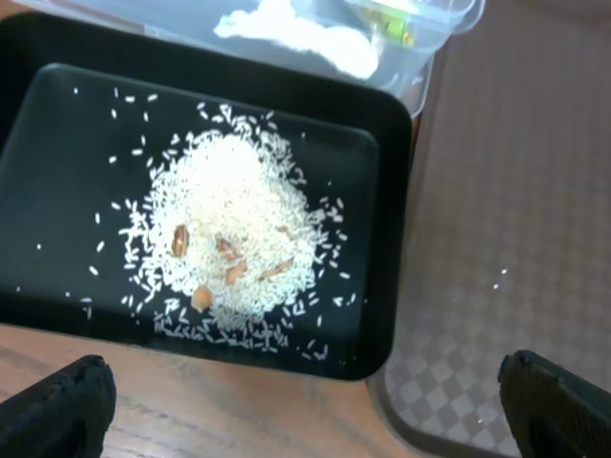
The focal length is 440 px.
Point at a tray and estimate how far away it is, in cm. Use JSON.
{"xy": [6, 194], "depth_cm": 27.6}
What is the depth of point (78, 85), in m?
0.304
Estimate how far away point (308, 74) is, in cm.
28.9
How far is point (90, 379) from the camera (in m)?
0.086
